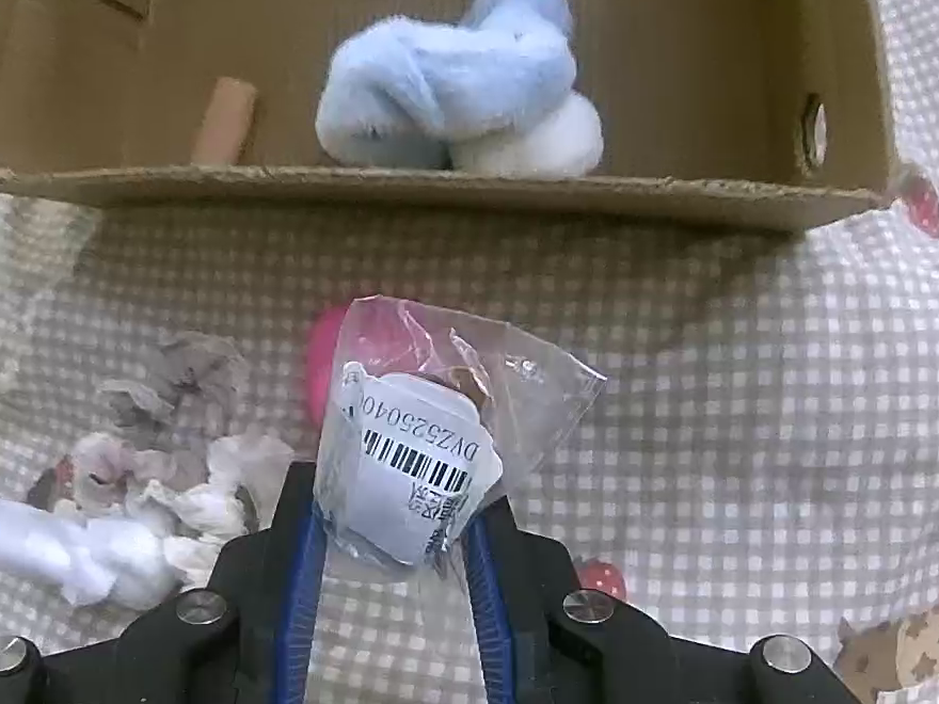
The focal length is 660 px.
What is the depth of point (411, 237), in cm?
20.8
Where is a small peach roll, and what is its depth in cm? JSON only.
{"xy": [225, 120], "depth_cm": 25.6}
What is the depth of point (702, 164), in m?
0.20
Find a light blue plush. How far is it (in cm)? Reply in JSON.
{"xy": [455, 82], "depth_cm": 16.3}
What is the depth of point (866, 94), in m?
0.12
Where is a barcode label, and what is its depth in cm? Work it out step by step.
Location: (423, 434)
Edge pixels: (318, 452), (490, 492)
Apparent size = √((490 − 318)² + (492 − 452)²) = 177 px
Real size ≈ 2.8 cm
Distance from the camera = focal length × real size / apparent size = 660 × 2.8 / 177 = 10.4 cm
